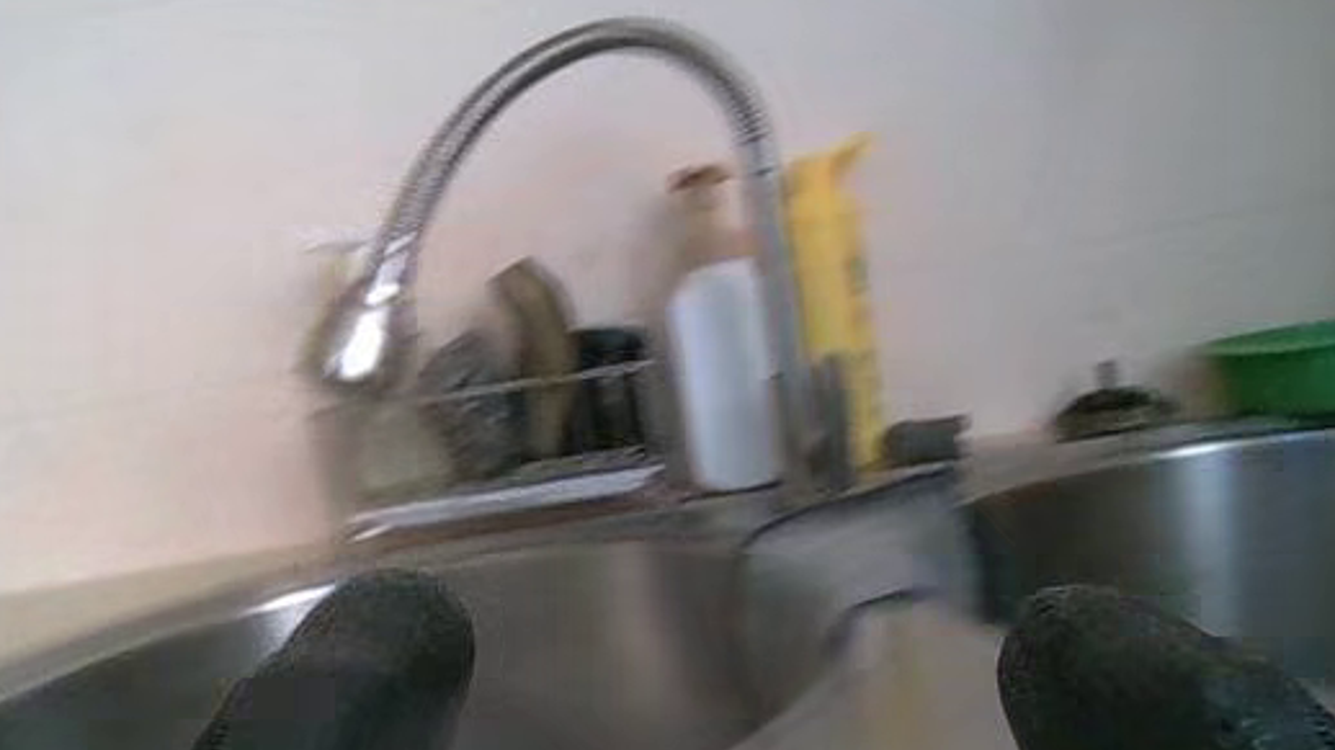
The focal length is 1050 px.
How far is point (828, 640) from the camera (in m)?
0.39
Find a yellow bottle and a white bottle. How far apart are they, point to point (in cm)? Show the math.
Yellow bottle: pixel (823, 215), depth ≈ 60.9 cm
White bottle: pixel (712, 318), depth ≈ 60.0 cm
Gap across the image ≈ 9.0 cm
Depth gap = 60.9 - 60.0 = 0.9 cm
Straight-line distance = √(gap across the image² + depth gap²) = √(9.0² + 0.9²) = 9.0 cm
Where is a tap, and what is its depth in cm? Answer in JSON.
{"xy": [364, 338], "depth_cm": 41.3}
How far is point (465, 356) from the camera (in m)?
0.61
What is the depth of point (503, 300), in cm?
59.7
